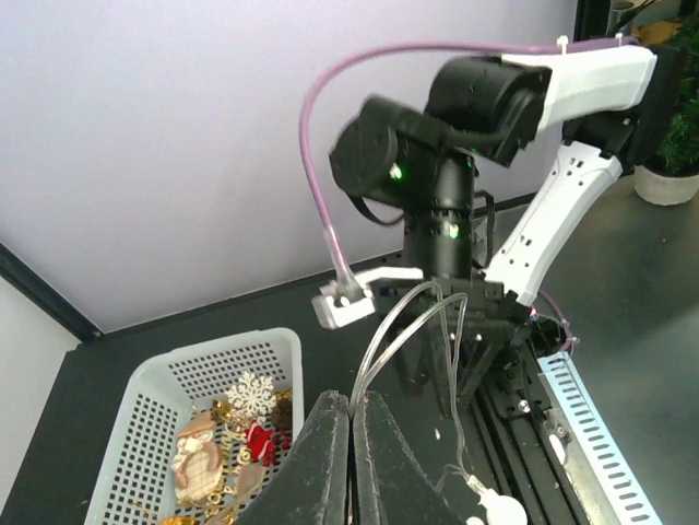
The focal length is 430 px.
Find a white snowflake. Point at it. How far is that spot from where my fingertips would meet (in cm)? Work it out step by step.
Where the fingertips would meet: at (354, 413), depth ≈ 9.6 cm
White snowflake: at (251, 396), depth ≈ 64.6 cm
Ahead = object depth − fingertip depth = 64.6 − 9.6 = 55.0 cm
Right of the fingertips ≈ -15.1 cm
Down from the fingertips ≈ 16.4 cm
Distance = √(ahead² + right² + down²) = √(55.0² + (-15.1)² + 16.4²) = 59.3 cm
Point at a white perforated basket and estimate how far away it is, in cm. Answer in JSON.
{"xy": [178, 383], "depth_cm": 66.3}
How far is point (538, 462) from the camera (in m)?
0.52
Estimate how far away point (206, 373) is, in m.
0.66
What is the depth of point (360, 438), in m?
0.07
